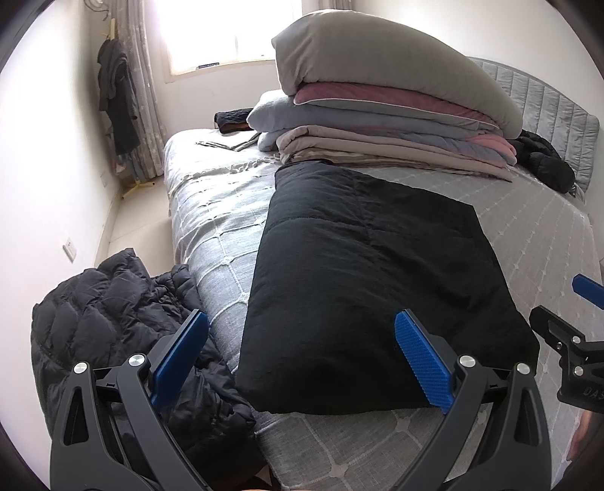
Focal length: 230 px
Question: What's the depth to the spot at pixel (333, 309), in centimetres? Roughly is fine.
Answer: Roughly 15 centimetres.

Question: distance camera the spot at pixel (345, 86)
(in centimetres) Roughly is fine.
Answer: Roughly 49 centimetres.

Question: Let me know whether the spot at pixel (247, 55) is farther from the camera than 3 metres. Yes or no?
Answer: No.

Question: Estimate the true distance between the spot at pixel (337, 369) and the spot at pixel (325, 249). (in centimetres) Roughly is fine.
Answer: Roughly 10 centimetres.

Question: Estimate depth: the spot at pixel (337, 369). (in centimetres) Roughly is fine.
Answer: Roughly 13 centimetres.

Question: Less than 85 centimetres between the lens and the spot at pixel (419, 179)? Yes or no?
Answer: Yes.

